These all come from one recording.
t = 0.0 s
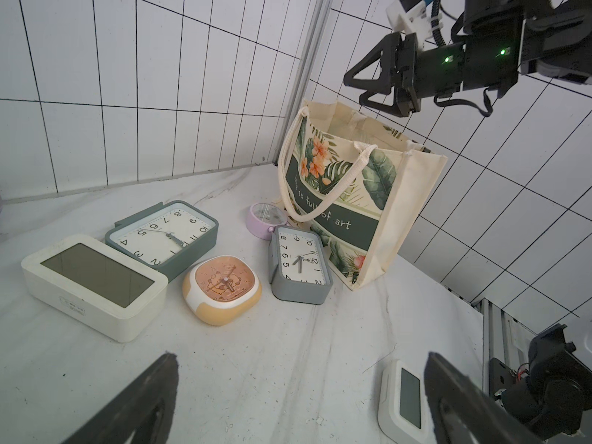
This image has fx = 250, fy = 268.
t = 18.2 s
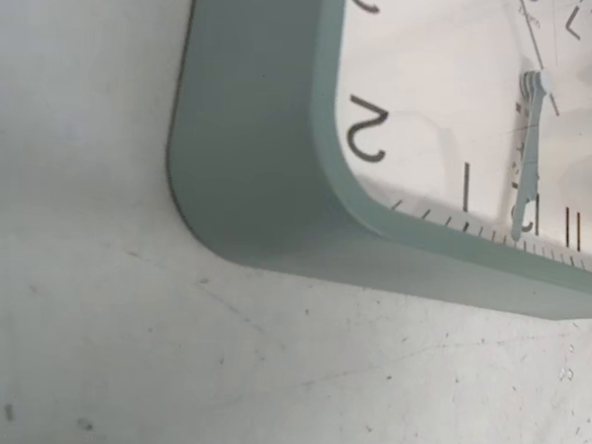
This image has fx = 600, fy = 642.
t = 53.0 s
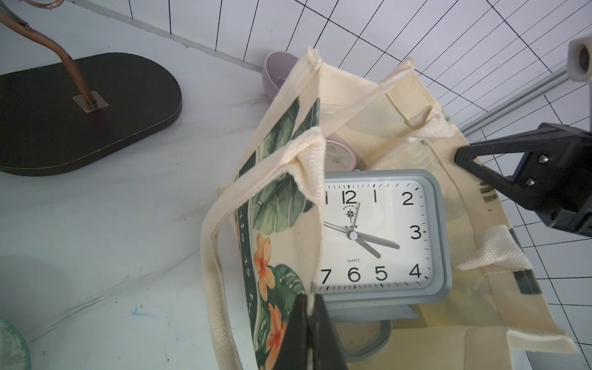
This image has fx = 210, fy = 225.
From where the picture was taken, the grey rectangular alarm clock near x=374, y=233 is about 15.5 centimetres away.
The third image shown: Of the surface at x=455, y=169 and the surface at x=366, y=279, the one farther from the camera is the surface at x=455, y=169.
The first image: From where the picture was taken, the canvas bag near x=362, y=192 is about 42.5 centimetres away.
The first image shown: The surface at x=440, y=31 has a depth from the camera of 34.5 centimetres.
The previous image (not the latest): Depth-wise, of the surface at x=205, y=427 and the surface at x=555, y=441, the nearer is the surface at x=205, y=427.
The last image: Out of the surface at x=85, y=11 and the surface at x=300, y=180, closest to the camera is the surface at x=300, y=180.
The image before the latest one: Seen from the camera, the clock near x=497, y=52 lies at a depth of 12.7 centimetres.
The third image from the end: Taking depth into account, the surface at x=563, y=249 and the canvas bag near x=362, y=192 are 46.7 centimetres apart.
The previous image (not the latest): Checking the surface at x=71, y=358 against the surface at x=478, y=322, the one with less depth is the surface at x=71, y=358.
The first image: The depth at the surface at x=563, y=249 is 52.2 centimetres.
